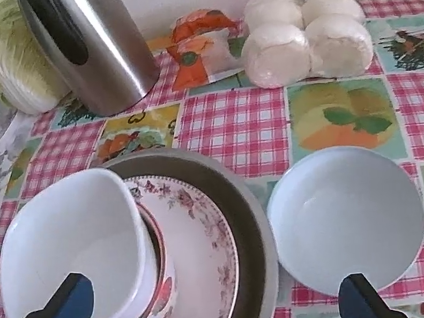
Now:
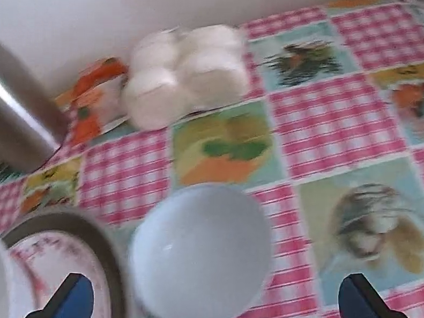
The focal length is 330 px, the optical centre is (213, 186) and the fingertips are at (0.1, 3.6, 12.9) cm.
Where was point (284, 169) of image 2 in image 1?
[408, 148]
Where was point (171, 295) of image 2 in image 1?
[307, 259]
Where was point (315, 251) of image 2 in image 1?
out of view
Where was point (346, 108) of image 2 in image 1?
out of view
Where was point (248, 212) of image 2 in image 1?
[400, 181]
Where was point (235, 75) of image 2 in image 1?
[364, 47]
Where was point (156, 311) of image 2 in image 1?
[294, 275]
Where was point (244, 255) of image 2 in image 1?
[392, 225]
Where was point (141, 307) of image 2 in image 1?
[282, 268]
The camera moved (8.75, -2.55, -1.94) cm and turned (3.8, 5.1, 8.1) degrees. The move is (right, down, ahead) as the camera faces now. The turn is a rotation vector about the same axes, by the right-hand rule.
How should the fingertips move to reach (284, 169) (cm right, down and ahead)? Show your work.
In image 1: (408, 148)
Lens distortion: too large to triangulate
Depth ≈ 31.2 cm
Right of the camera = (x - centre x) · depth / focal length = (284 - 213) · 31.2 / 330 = 6.7 cm
Down from the camera = (y - centre y) · depth / focal length = (169 - 186) · 31.2 / 330 = -1.6 cm
Offset = (right, down, depth) - fingertips = (6.7, -1.6, 31.2) - (0.1, 3.6, 12.9) = (6.6, -5.2, 18.3) cm
Would the fingertips close on that exact spot? no
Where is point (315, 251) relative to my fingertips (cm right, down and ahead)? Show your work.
In image 1: out of view, so can't triangulate
Depth ≈ 26.3 cm
Right of the camera ≈ 8.5 cm
Down from the camera ≈ 5.4 cm
Offset = (right, down, depth) - fingertips = (8.5, 5.4, 26.3) - (0.1, 3.6, 12.9) = (8.4, 1.8, 13.4) cm
Would the fingertips close on that exact spot? no
